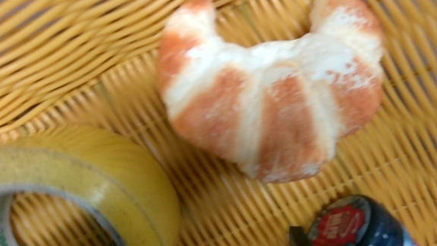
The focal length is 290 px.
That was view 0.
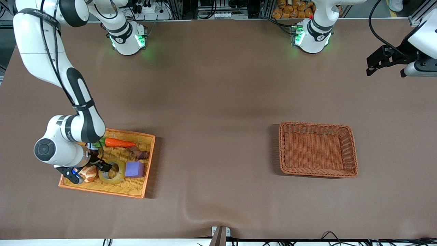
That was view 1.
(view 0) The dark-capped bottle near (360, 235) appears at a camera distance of 137 mm.
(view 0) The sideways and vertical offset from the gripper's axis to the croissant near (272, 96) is 26 mm to the right and 77 mm up.
